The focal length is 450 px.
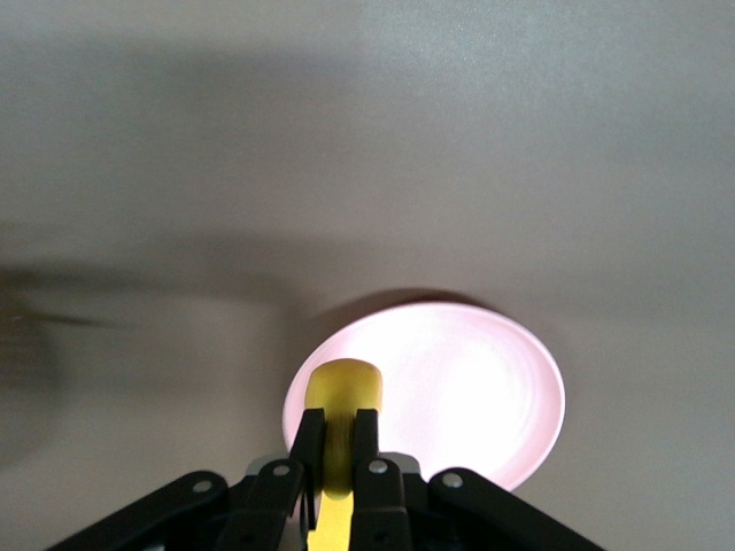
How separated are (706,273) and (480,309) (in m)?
0.155

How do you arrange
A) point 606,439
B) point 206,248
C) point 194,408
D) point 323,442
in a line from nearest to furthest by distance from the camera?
point 323,442 → point 206,248 → point 194,408 → point 606,439

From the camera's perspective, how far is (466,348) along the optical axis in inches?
11.84

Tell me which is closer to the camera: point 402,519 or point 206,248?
point 402,519

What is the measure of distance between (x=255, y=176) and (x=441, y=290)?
0.449ft

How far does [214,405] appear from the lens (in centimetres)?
32.8

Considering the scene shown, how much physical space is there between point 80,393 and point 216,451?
0.353 feet

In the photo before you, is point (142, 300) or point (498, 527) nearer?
point (498, 527)

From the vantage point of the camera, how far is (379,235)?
0.276 m

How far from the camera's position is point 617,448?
355mm

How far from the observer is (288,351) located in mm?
309

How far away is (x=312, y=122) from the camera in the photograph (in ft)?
0.814

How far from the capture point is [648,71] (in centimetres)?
24.1

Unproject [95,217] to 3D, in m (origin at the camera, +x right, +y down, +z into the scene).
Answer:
(-0.167, -0.036, 0.268)

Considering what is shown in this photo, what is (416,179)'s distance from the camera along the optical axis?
0.262 meters

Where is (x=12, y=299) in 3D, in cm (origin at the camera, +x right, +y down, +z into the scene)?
(-23.5, 1.4, 28.9)

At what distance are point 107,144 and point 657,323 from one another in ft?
1.215

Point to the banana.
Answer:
(342,403)

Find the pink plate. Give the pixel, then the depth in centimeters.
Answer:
(471, 386), 31.4 centimeters
